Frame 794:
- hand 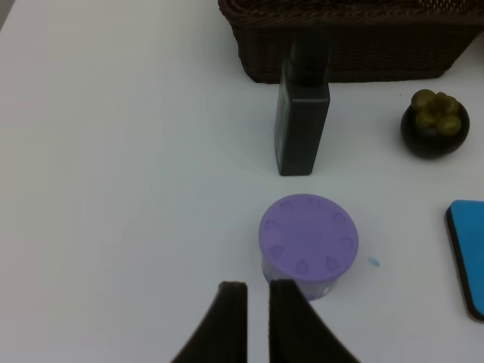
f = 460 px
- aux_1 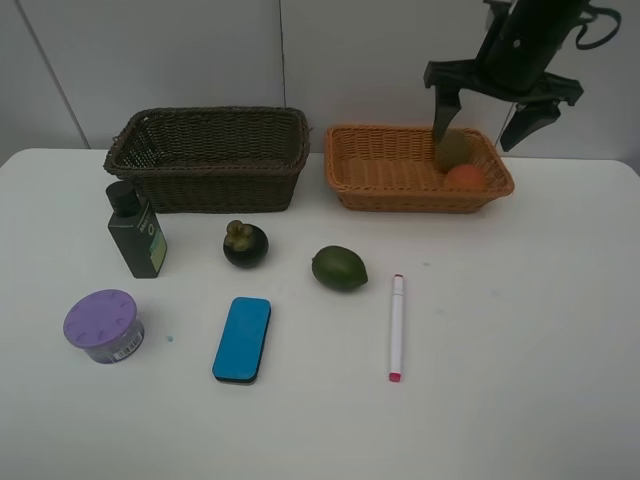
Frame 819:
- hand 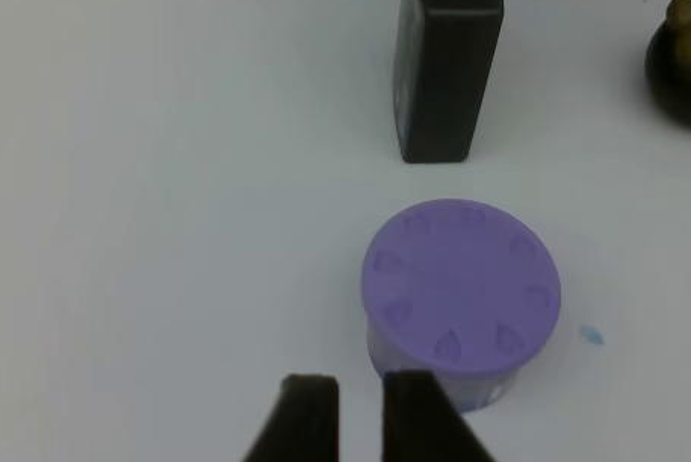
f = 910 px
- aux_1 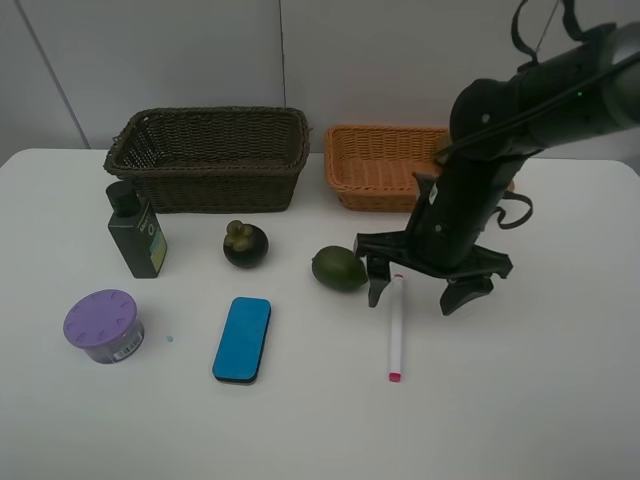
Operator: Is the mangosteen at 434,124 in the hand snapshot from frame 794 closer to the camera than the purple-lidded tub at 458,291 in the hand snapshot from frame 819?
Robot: No
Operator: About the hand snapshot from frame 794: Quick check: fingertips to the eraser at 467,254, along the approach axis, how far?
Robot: 0.232 metres
